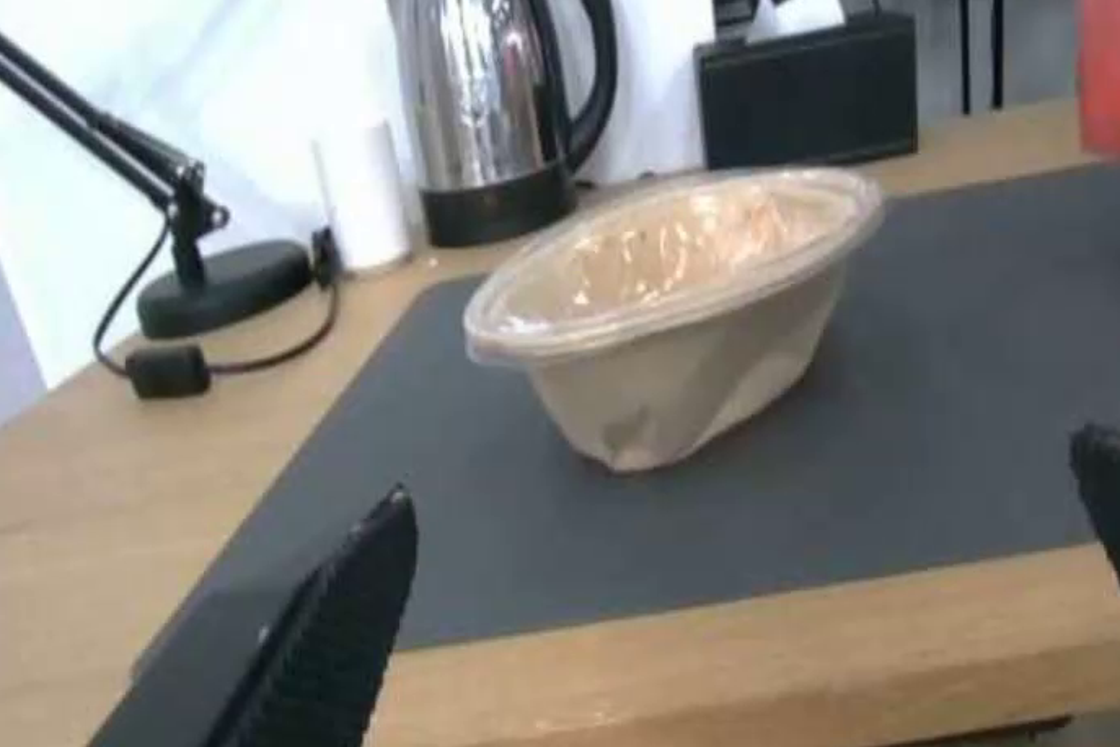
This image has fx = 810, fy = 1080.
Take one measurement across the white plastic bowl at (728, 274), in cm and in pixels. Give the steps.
Physical size ~ 18.8 cm
Edges: (537, 392), (874, 185)
Apparent size = sqrt((874 - 537)**2 + (392 - 185)**2) = 395 px
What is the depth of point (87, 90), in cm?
86.0
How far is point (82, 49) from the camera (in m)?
0.846
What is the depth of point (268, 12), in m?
0.836
